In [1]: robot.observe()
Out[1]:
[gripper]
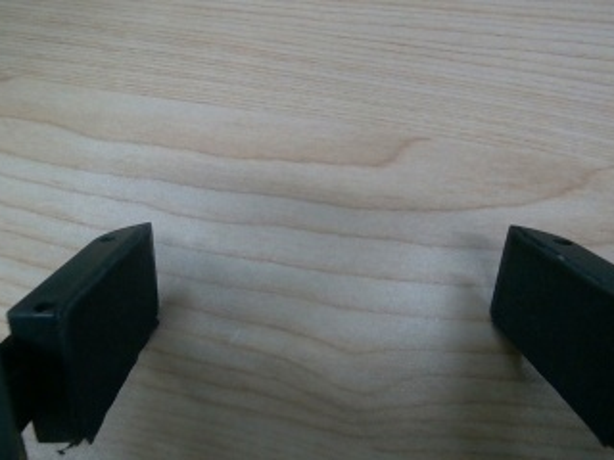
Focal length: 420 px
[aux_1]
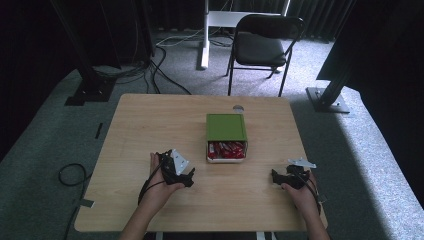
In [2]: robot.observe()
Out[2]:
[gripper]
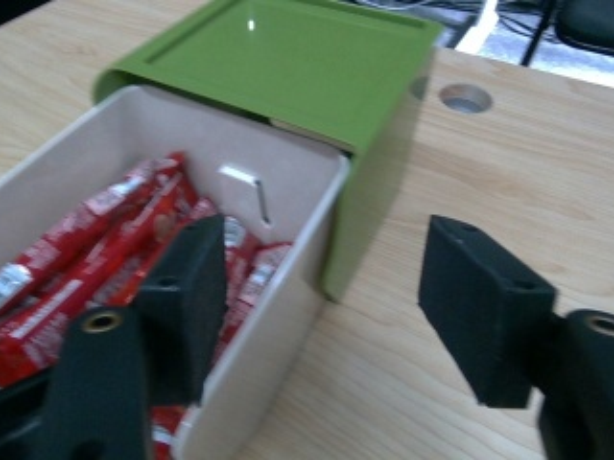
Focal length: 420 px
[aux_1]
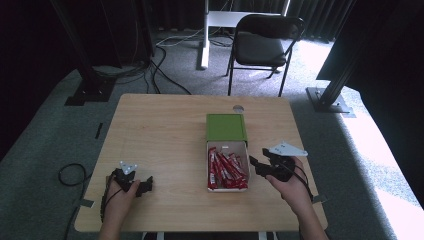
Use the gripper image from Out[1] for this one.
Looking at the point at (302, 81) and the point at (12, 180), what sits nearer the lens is the point at (12, 180).
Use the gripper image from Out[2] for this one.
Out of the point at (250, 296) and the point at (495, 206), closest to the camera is the point at (250, 296).
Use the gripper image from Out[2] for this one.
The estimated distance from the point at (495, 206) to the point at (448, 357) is 13.5 centimeters.
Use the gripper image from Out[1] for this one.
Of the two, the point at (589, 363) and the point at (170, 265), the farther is the point at (170, 265).
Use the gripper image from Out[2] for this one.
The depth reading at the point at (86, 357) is 5.9 centimeters.
